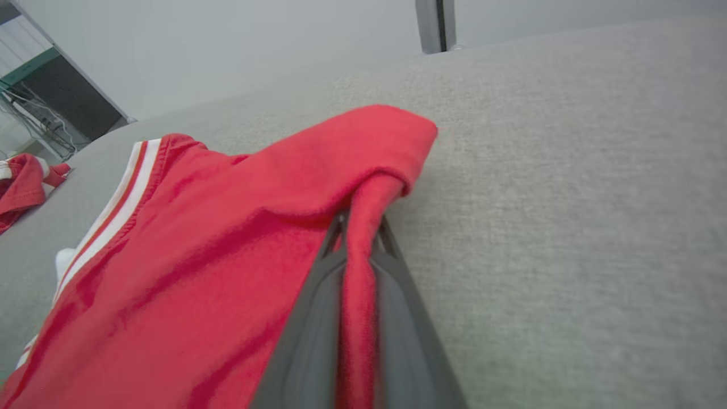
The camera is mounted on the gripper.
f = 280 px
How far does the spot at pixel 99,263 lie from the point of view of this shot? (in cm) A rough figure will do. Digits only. 16
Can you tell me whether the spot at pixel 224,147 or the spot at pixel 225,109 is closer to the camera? spot at pixel 224,147
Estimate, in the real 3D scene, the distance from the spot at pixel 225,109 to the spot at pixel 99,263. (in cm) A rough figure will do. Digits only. 22
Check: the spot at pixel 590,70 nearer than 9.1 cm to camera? nope
